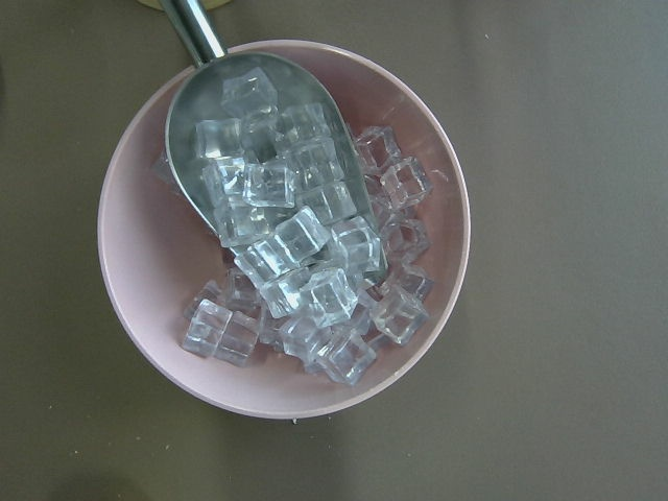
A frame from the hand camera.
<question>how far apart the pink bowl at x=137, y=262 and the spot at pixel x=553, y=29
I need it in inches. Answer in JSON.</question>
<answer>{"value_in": 12.5}</answer>
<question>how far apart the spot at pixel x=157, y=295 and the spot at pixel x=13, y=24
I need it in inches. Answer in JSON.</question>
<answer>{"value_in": 10.6}</answer>
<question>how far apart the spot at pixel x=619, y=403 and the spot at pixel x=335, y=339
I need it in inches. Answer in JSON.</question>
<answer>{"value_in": 8.2}</answer>
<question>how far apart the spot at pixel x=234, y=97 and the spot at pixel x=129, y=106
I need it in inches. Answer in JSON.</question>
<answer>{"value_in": 5.9}</answer>
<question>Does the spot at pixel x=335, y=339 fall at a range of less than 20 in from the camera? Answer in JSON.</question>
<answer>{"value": true}</answer>
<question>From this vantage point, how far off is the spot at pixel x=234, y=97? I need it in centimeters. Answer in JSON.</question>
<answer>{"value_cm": 26.2}</answer>
